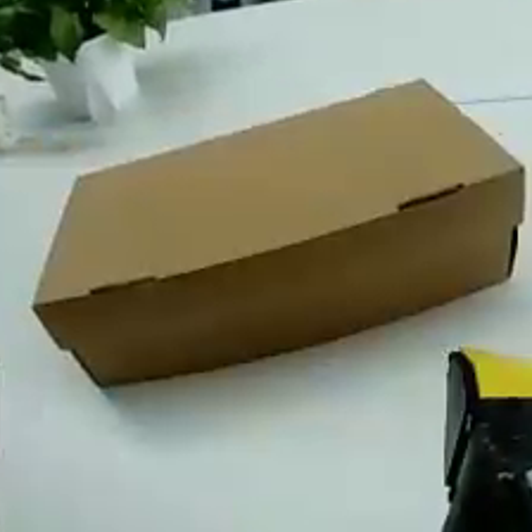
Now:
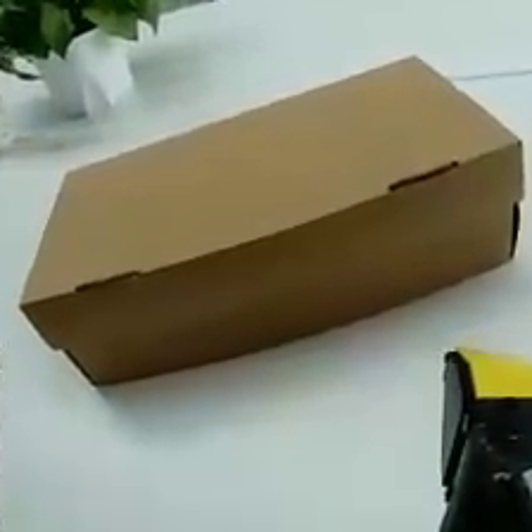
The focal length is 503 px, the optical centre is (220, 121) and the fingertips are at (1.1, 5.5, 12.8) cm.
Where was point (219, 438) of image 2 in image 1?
[224, 441]
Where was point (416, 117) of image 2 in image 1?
[423, 139]
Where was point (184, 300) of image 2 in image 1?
[195, 306]
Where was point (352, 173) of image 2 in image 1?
[362, 191]
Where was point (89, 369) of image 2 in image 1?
[95, 370]
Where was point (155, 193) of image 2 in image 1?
[168, 201]
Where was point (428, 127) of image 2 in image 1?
[435, 149]
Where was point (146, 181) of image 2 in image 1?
[158, 189]
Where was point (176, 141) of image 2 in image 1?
[189, 151]
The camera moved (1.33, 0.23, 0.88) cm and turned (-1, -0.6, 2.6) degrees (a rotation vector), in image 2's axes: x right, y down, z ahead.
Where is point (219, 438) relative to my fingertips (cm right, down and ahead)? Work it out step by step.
Match in image 1: (224, 441)
Lens distortion: too large to triangulate
Estimated depth ≈ 23.9 cm
Right of the camera ≈ -0.1 cm
Down from the camera ≈ 17.5 cm
From the fingertips = (right, down, depth) - fingertips = (-0.1, 17.5, 23.9) - (1.1, 5.5, 12.8) = (-1.2, 12.0, 11.1) cm
Would closing now pinch that exact spot? no
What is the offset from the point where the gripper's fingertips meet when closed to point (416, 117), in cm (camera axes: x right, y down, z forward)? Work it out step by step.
Match in image 1: (423, 139)
Lens distortion: too large to triangulate
Estimated depth ≈ 29.6 cm
Right of the camera ≈ 12.2 cm
Down from the camera ≈ -0.3 cm
From the fingertips = (right, down, depth) - fingertips = (12.2, -0.3, 29.6) - (1.1, 5.5, 12.8) = (11.1, -5.8, 16.8) cm
Would closing now pinch that exact spot? no
